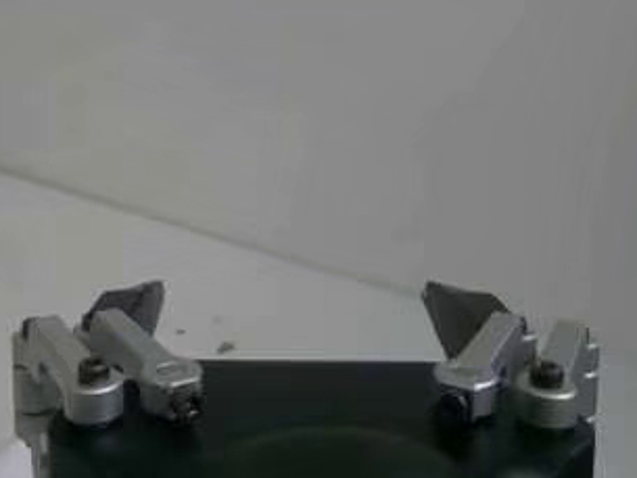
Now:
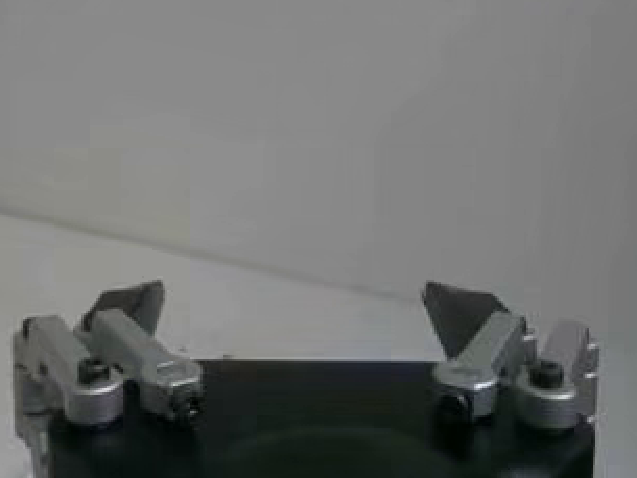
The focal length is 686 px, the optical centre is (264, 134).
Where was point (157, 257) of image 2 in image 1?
[164, 233]
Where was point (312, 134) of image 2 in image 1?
[337, 109]
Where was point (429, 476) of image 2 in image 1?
on the gripper
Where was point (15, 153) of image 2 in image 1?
[18, 108]
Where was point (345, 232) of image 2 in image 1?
[364, 218]
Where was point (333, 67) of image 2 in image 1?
[365, 38]
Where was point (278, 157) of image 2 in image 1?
[299, 131]
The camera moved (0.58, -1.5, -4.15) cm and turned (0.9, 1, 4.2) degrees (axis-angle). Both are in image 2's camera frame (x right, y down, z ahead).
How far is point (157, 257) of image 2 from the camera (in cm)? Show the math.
Match in image 1: (164, 233)
Lens distortion: small
Without the rotation = (164, 233) rotated by (-0.9, -1, -4.2) degrees = (159, 252)
Shift in y = 252 − 257 = -5 px, too small to triangulate
Depth by eye ≈ 59.1 cm
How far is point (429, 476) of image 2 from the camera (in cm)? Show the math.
Match in image 1: it moves with the camera, so can't triangulate
Depth by eye ≈ 12.8 cm
